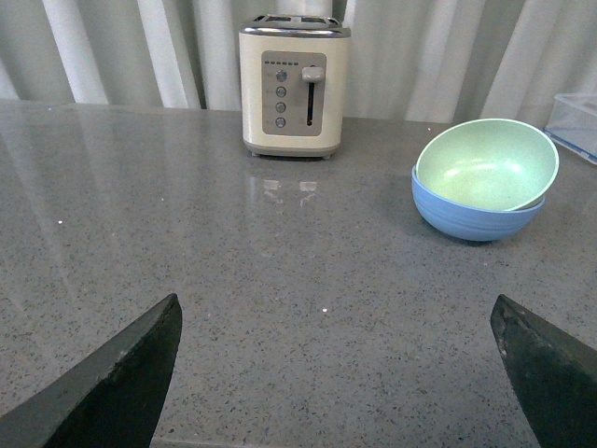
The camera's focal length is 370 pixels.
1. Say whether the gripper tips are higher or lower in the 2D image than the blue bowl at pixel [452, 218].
The gripper tips are lower in the 2D image.
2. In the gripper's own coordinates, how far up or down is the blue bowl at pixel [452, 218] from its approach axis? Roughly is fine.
Move the gripper 11cm down.
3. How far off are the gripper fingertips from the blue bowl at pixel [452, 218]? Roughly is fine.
Estimated at 32cm.
